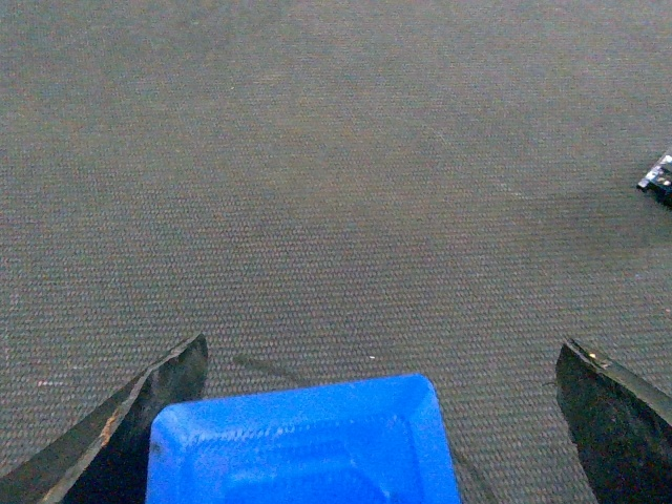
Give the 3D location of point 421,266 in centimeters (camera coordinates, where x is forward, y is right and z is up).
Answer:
(16.0, 2.8, -0.1)

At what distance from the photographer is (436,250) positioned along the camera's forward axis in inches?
6.46

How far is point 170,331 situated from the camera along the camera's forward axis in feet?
0.469

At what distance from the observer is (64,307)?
0.480 ft

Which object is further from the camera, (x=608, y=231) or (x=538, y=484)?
(x=608, y=231)

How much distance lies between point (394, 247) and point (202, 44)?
6.54 inches

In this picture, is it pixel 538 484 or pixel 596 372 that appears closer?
pixel 596 372

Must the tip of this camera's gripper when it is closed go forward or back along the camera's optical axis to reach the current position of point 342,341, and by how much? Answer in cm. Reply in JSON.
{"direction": "forward", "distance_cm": 4.3}

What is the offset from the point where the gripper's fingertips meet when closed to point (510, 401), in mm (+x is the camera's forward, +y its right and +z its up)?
(34, 43, -22)

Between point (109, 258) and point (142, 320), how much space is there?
3.1 centimetres

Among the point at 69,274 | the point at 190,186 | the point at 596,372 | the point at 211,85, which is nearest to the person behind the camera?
the point at 596,372

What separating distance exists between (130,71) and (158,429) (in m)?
0.214

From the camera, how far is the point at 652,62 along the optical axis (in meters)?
0.237

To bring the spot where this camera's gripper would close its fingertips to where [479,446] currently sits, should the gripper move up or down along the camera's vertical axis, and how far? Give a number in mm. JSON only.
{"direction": "down", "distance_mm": 33}

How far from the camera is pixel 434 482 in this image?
61 mm

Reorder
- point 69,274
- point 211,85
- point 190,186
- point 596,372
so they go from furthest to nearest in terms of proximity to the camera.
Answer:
1. point 211,85
2. point 190,186
3. point 69,274
4. point 596,372

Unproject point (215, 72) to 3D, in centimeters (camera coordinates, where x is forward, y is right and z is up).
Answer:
(21.9, -6.8, 9.9)

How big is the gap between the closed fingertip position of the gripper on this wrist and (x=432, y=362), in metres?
0.046

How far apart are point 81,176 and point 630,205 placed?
0.765ft

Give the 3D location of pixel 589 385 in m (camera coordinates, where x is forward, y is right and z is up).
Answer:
(0.087, 0.050, -0.026)

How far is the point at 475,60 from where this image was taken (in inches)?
9.18

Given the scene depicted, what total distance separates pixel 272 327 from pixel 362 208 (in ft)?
0.202

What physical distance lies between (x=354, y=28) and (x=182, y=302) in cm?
19.0

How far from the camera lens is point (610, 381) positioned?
8.1cm

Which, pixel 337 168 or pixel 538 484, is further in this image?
pixel 337 168

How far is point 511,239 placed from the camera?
0.168 meters

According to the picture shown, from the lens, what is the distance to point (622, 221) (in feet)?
0.572
